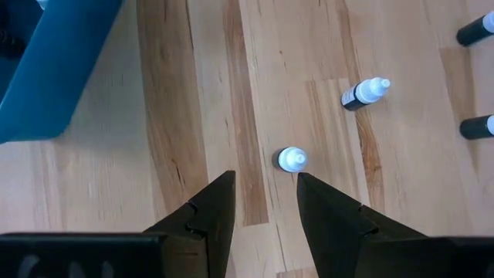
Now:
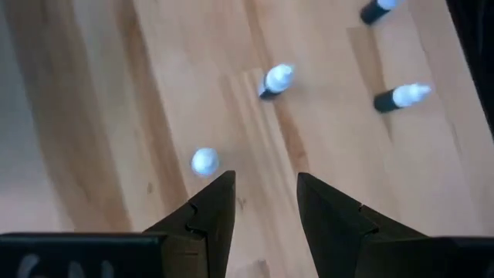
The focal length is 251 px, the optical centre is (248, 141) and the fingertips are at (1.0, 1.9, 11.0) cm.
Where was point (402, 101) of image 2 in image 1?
out of view
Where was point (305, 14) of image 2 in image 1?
[398, 30]
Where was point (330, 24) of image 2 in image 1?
[423, 43]
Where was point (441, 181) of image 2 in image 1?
out of view
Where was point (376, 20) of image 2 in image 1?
[474, 42]
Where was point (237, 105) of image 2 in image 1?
[320, 111]
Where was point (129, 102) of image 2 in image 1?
[224, 94]
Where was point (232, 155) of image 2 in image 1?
[312, 158]
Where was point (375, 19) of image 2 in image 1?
[473, 42]
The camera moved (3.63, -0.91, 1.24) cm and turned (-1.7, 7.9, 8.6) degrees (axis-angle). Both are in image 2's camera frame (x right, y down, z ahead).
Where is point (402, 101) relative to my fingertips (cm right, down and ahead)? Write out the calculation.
Same point in image 1: out of view, so can't triangulate
Depth ≈ 20.7 cm
Right of the camera = (x − centre x) × depth ÷ focal length = (402 − 248) × 20.7 ÷ 251 = 12.7 cm
Down from the camera = (y − centre y) × depth ÷ focal length = (101 − 141) × 20.7 ÷ 251 = -3.3 cm
Offset = (right, down, depth) − fingertips = (12.7, -3.3, 20.7) − (1.0, 1.9, 11.0) = (11.7, -5.2, 9.7) cm
Between the fingers? no
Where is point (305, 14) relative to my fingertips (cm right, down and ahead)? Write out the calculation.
Same point in image 1: (398, 30)
Lens distortion: small
Without the rotation = (398, 30) rotated by (1.7, -7.9, -8.6) degrees = (339, 11)
Disparity in x = 339 − 305 = 34 px
Pixels from centre = 339 − 248 = 91 px
Depth = (focal length × move right − pixels from centre × move ahead) ÷ disparity = (251 × 3.63 − 91 × 1.24) ÷ 34 = (911.13 − 112.84) ÷ 34 = 798.29 ÷ 34 = 23.5 cm
Right of the camera = (x − centre x) × depth ÷ focal length = (305 − 248) × 23.5 ÷ 251 = 5.3 cm
Down from the camera = (y − centre y) × depth ÷ focal length = (14 − 141) × 23.5 ÷ 251 = -11.9 cm
Offset = (right, down, depth) − fingertips = (5.3, -11.9, 23.5) − (1.0, 1.9, 11.0) = (4.3, -13.8, 12.5) cm
Between the fingers? no
